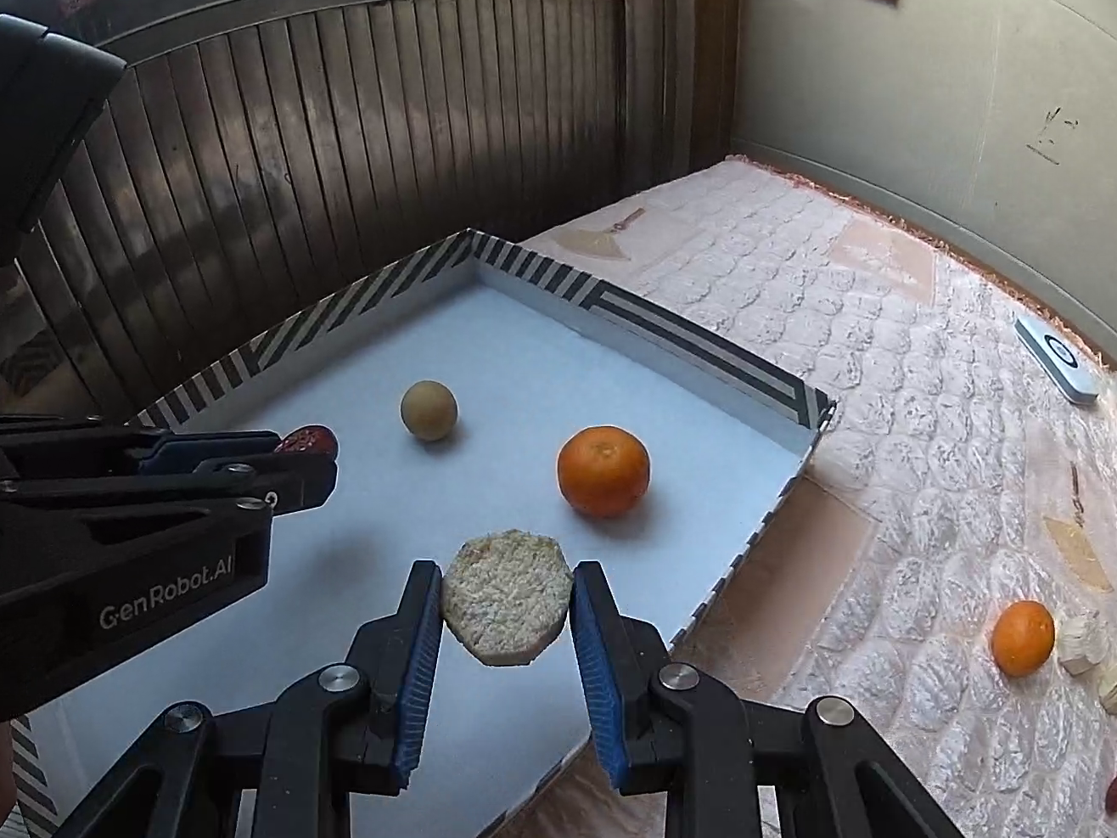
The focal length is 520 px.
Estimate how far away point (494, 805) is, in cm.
12.8
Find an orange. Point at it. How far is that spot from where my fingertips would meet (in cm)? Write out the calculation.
Where the fingertips would meet: pixel (500, 590), depth ≈ 12.9 cm
Orange: pixel (603, 465), depth ≈ 17.8 cm
Ahead = object depth - fingertip depth = 17.8 - 12.9 = 4.9 cm
Right of the fingertips ≈ 3.6 cm
Down from the fingertips ≈ -3.0 cm
Straight-line distance = sqrt(ahead^2 + right^2 + down^2) = sqrt(4.9^2 + 3.6^2 + (-3.0)^2) = 6.8 cm
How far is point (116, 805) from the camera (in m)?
0.04
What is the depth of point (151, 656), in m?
0.16
